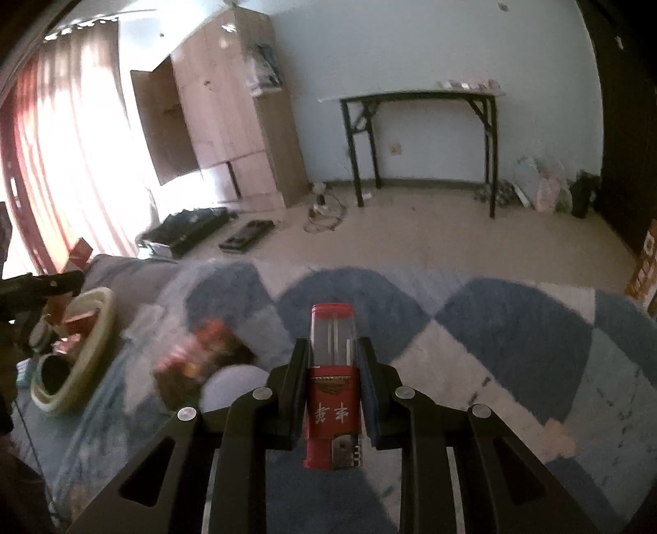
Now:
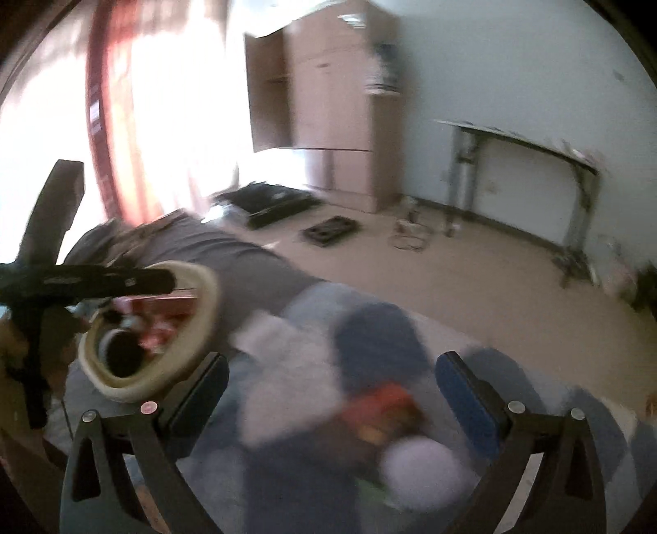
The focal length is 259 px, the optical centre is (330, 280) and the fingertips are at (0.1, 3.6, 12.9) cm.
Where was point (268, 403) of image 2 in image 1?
[141, 375]
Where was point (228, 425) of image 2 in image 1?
[118, 403]
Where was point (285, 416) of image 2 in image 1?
[151, 381]
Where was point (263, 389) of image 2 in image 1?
[139, 364]
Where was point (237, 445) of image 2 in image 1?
[122, 416]
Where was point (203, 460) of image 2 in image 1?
[105, 439]
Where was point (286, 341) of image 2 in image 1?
[155, 320]
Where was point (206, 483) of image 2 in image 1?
[107, 458]
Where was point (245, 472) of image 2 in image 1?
[127, 437]
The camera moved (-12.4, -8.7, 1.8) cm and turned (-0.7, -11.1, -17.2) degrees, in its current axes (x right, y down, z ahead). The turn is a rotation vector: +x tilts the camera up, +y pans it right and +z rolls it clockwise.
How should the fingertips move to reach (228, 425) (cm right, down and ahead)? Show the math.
Same point in image 1: (118, 403)
Lens distortion: too large to triangulate
Depth ≈ 19.8 cm
Right of the camera ≈ -9.4 cm
Down from the camera ≈ 13.5 cm
Offset = (right, down, depth) − fingertips = (-9.4, 13.5, 19.8) − (0.1, 3.6, 12.9) = (-9.5, 9.9, 6.9) cm
Between the fingers? no
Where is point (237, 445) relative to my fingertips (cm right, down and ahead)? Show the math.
Same point in image 1: (122, 416)
Lens distortion: too large to triangulate
Depth ≈ 17.7 cm
Right of the camera ≈ -7.9 cm
Down from the camera ≈ 14.1 cm
Offset = (right, down, depth) − fingertips = (-7.9, 14.1, 17.7) − (0.1, 3.6, 12.9) = (-8.0, 10.5, 4.8) cm
Between the fingers? no
